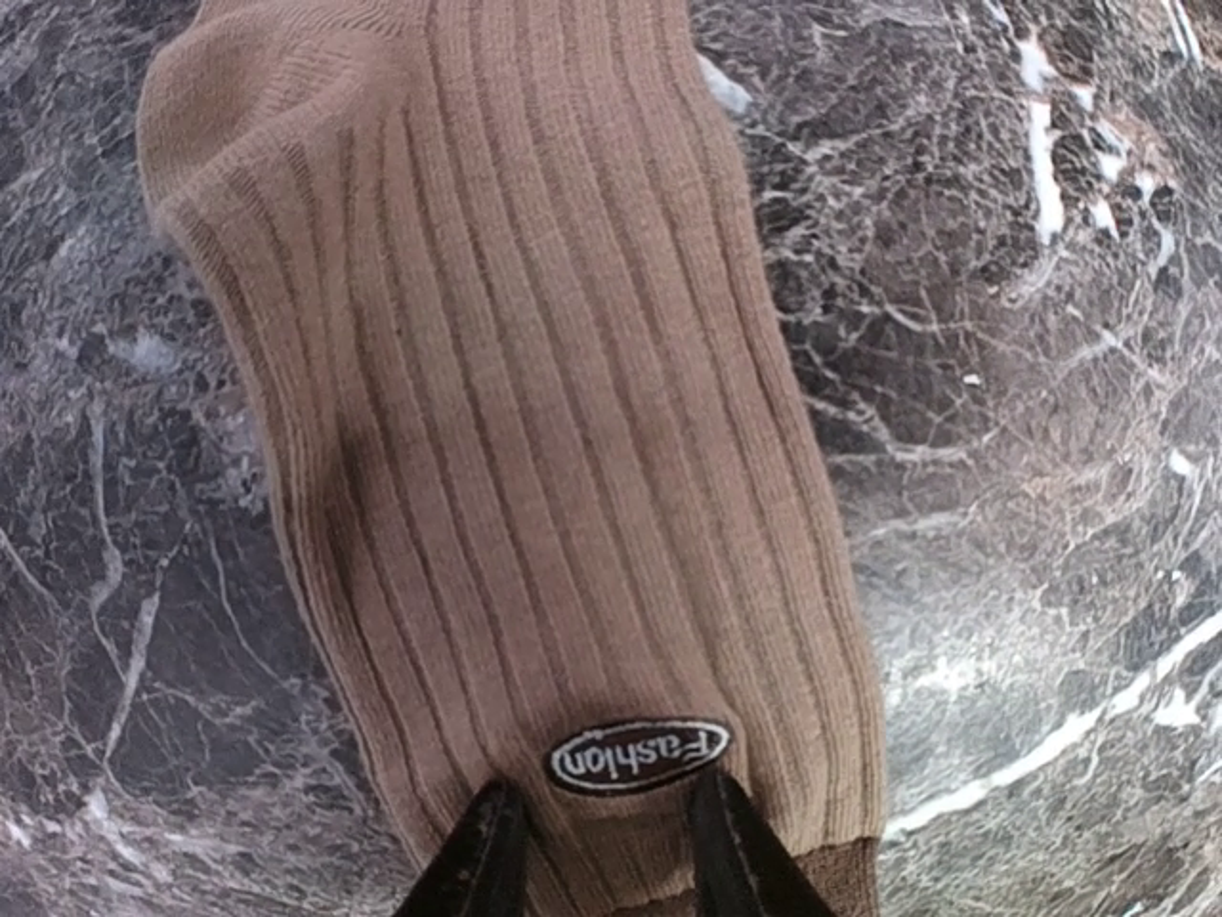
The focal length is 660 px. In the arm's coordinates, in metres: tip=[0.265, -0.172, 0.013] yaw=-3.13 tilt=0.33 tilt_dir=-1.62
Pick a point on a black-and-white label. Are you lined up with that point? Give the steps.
Black-and-white label: at (638, 755)
Spot straight below the gripper: (610, 808)
Error right in the image ≈ 0.004 m
Error up in the image ≈ 0.011 m
Image right, in the arm's axes = (cos(yaw), sin(yaw)) = (cos(-3.13), sin(-3.13)) = (-1.000, -0.012)
Image up, in the arm's axes = (-sin(yaw), cos(yaw)) = (0.012, -1.000)
Move = error right × image right + error up × image up = 0.004 × (-1.000, -0.012) + 0.011 × (0.012, -1.000) = (-0.004, -0.011) m
Goal = tip + move = (0.265, -0.172) + (-0.004, -0.011) = (0.261, -0.183) m
Length of the move = √((-0.004)² + (-0.011)²) = 0.012 m
Lined up (within 0.02 m)? 0.012 < 0.02, so yes
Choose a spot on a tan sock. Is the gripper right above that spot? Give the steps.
Tan sock: at (461, 218)
Spot straight below the gripper: (610, 808)
Error right in the image ≈ -0.018 m
Error up in the image ≈ 0.087 m
Image right, in the arm's axes = (cos(yaw), sin(yaw)) = (cos(-3.13), sin(-3.13)) = (-1.000, -0.012)
Image up, in the arm's axes = (-sin(yaw), cos(yaw)) = (0.012, -1.000)
Move = error right × image right + error up × image up = -0.018 × (-1.000, -0.012) + 0.087 × (0.012, -1.000) = (0.019, -0.087) m
Goal = tip + move = (0.265, -0.172) + (0.019, -0.087) = (0.284, -0.259) m
Length of the move = √(0.019² + (-0.087)²) = 0.089 m
Lined up (within 0.02 m)? 0.089 ≥ 0.02, so no
